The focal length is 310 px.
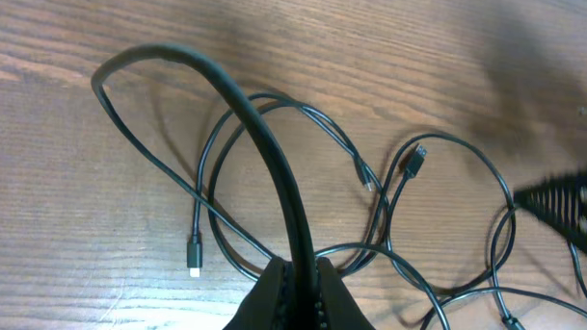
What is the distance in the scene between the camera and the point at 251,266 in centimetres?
26.6

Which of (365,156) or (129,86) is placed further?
(365,156)

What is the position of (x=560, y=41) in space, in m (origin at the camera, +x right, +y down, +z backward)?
(0.365, -0.169, -0.414)

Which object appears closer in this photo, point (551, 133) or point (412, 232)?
point (412, 232)

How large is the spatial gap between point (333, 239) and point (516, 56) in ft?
1.106

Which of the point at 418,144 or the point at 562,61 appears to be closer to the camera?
the point at 418,144

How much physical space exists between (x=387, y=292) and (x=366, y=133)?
15.6 cm

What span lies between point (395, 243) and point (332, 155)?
0.108 meters

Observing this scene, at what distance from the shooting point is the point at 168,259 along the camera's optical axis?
250 mm

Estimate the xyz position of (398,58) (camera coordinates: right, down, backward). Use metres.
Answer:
(0.115, -0.117, -0.338)

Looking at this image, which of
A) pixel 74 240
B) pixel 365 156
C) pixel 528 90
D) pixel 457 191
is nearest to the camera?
pixel 74 240

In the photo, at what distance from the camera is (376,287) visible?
29.3 centimetres

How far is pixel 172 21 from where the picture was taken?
0.278m

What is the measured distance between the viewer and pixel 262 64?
0.294 metres

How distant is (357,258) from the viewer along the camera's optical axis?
0.956 feet

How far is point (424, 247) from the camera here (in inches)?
12.30

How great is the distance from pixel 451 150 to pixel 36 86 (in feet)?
1.266

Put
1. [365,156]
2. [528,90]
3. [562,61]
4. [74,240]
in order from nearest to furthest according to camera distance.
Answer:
[74,240] → [365,156] → [528,90] → [562,61]

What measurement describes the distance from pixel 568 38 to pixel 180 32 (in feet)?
1.653

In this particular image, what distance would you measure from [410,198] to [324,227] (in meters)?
0.098

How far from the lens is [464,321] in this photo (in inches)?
12.32

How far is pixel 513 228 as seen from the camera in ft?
1.136

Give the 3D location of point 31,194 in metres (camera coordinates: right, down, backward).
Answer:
(-0.192, 0.022, -0.232)
